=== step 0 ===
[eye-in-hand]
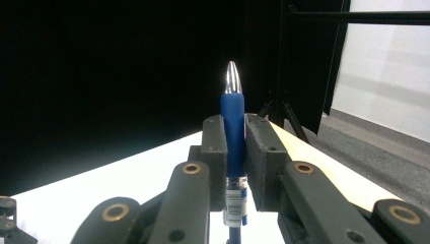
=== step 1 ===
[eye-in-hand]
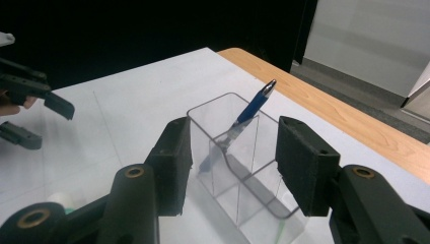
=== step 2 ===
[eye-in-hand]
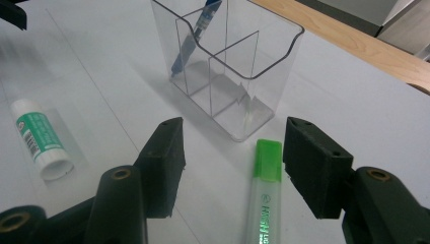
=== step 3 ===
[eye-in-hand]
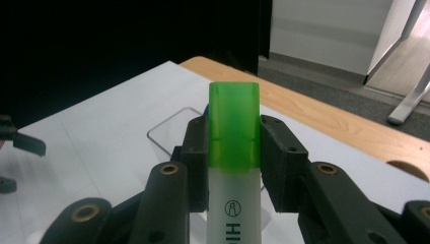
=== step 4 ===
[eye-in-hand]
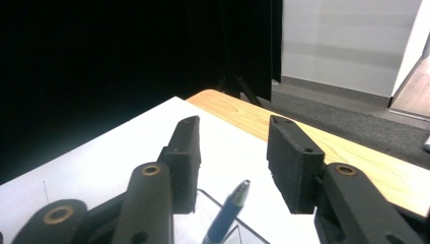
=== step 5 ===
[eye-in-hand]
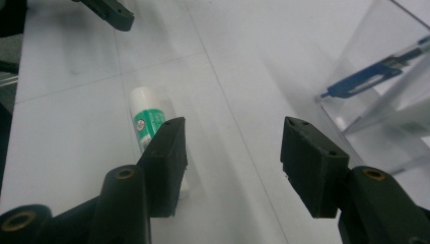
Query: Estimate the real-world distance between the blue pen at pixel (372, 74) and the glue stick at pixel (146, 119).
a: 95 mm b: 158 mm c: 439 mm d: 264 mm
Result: b
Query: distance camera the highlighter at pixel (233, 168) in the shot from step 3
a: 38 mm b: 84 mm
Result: b
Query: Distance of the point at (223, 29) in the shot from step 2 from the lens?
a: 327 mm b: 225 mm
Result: b
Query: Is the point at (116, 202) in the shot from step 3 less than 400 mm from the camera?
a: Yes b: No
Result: a
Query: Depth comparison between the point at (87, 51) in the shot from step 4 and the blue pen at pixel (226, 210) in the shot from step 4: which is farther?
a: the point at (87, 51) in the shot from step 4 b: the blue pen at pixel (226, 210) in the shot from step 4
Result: a
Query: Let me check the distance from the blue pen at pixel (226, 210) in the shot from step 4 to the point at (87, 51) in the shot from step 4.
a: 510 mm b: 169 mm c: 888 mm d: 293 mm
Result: c
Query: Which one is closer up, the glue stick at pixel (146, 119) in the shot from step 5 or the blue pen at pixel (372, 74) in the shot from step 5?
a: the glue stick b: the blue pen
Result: b
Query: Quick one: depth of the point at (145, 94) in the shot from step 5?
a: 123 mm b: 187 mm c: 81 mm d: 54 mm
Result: b
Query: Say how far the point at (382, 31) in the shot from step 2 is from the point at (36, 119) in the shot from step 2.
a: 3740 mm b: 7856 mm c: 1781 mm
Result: c
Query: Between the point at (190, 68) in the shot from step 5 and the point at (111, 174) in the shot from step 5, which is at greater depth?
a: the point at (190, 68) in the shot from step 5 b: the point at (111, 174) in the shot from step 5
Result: a
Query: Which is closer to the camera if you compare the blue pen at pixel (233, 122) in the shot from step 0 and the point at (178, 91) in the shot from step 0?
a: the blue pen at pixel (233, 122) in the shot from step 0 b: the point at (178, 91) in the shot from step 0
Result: a
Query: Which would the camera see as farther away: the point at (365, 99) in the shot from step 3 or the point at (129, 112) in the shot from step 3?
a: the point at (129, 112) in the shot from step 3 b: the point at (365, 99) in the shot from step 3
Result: b
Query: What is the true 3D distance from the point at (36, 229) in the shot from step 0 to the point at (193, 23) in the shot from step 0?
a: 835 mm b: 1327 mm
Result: a
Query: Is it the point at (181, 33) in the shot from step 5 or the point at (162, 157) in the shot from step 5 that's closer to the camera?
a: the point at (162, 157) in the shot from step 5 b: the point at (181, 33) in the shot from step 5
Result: a
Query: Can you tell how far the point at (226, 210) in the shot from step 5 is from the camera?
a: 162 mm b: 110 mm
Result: a
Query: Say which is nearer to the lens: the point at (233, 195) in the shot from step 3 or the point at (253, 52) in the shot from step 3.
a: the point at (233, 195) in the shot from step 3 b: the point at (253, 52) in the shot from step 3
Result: a
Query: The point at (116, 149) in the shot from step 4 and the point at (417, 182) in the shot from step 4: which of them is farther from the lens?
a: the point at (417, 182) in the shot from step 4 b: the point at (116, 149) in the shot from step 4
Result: b
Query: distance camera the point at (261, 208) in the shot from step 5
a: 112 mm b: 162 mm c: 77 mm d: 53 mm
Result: b
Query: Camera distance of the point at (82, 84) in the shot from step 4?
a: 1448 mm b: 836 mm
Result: b
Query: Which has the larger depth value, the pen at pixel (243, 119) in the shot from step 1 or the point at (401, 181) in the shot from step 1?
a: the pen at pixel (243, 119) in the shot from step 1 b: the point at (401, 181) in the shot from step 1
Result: b
